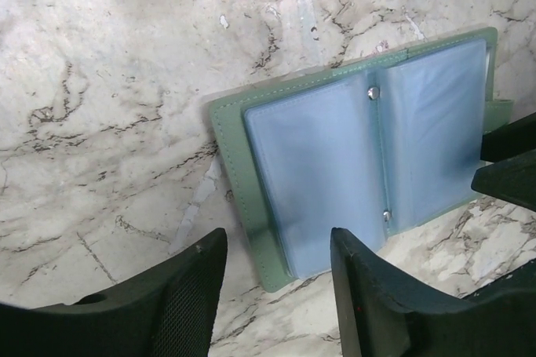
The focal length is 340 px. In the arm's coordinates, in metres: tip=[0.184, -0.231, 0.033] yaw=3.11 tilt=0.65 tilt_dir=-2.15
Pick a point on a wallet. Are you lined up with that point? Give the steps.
Wallet: at (351, 140)
Going straight down, the gripper lands at: (264, 216)
Offset right in the image ≈ 0.043 m
Offset up in the image ≈ 0.036 m
Image right, in the arm's axes = (cos(yaw), sin(yaw)) = (cos(3.11), sin(3.11)) = (-1.000, 0.032)
Image up, in the arm's axes = (-sin(yaw), cos(yaw)) = (-0.032, -1.000)
Move = offset right * image right + offset up * image up = 0.043 * (-1.000, 0.032) + 0.036 * (-0.032, -1.000) = (-0.044, -0.035) m
Goal = tip + move = (0.184, -0.231) + (-0.044, -0.035) = (0.140, -0.266) m
Distance to move = sqrt((-0.044)^2 + (-0.035)^2) = 0.056 m
Lined up (within 0.02 m)? 0.056 >= 0.02, so no
